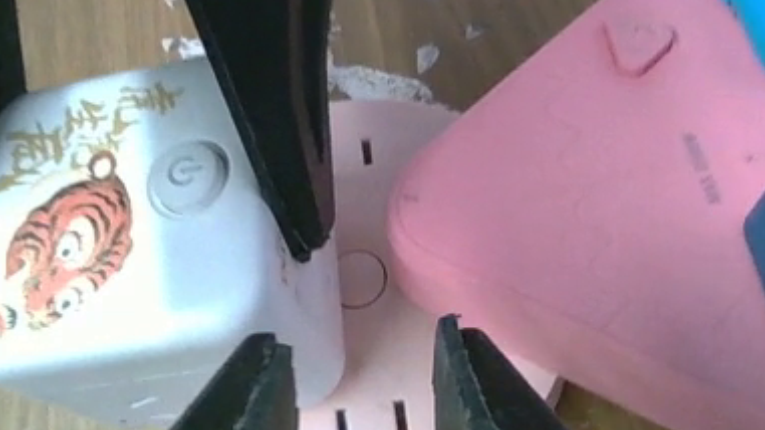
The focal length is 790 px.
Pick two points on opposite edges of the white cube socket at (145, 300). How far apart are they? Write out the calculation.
True span: about 6.8 cm
Edges: (117, 75), (161, 424)
Span in the image = sqrt((161 - 117)^2 + (424 - 75)^2) = 352 px
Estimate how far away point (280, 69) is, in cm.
12.0
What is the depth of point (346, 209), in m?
0.207
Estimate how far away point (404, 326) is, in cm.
18.5
